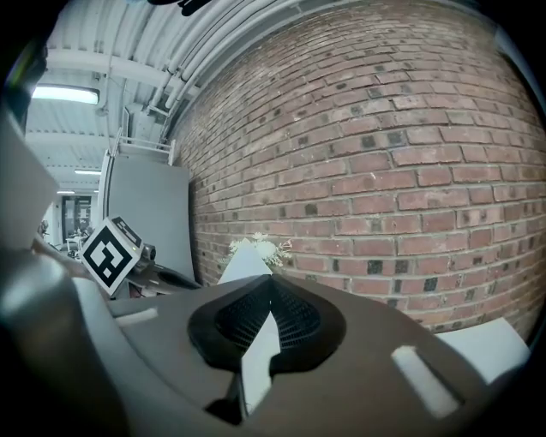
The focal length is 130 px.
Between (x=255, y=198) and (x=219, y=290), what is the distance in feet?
1.548

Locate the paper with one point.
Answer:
(256, 358)

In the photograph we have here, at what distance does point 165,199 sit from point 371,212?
988 millimetres

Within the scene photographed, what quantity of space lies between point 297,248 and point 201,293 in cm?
38.7

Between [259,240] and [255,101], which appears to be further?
[255,101]

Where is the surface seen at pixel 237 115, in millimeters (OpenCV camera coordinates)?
(-193, -564, 581)

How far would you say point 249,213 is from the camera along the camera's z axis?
547mm

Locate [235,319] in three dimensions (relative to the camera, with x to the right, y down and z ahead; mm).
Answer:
(-22, 59, 63)

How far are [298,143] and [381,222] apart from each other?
0.356 metres

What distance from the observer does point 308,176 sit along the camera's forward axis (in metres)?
0.395

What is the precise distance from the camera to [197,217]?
0.837m

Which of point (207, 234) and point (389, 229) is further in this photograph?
point (207, 234)

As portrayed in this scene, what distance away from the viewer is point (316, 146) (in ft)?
1.221

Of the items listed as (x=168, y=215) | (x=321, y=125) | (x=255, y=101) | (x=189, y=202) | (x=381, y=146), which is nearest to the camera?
(x=381, y=146)

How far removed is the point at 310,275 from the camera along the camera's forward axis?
0.402 metres

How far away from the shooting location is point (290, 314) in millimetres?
77

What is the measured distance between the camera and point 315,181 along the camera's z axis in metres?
0.384

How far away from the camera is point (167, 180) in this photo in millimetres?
659
